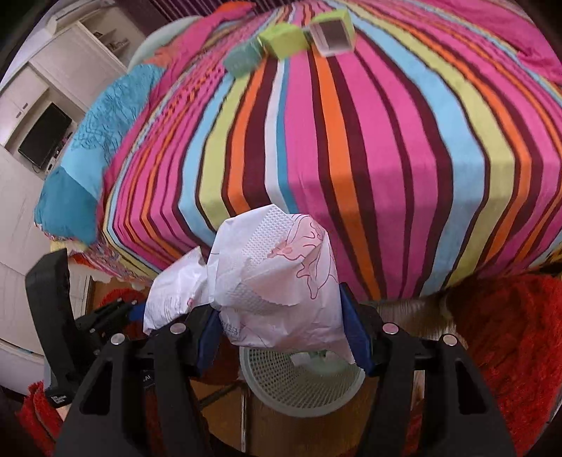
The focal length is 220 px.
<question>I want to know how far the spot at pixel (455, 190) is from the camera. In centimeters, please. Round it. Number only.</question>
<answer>12</answer>
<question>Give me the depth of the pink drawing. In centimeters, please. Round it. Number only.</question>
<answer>10</answer>
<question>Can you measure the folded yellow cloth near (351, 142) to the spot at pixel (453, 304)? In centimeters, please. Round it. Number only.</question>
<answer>not visible</answer>
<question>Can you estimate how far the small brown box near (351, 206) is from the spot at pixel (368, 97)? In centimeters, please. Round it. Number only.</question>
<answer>not in frame</answer>
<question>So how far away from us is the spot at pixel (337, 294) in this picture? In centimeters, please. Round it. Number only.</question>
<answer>10</answer>
